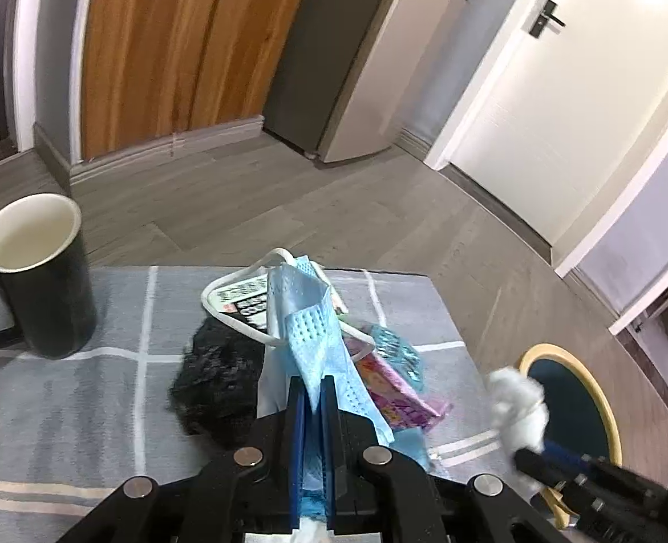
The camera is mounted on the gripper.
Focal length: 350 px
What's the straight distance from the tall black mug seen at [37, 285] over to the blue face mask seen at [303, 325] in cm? 18.7
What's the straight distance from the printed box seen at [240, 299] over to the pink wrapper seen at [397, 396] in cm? 16.5
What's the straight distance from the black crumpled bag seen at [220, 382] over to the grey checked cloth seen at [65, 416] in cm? 13.4
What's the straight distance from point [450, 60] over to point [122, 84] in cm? 123.1
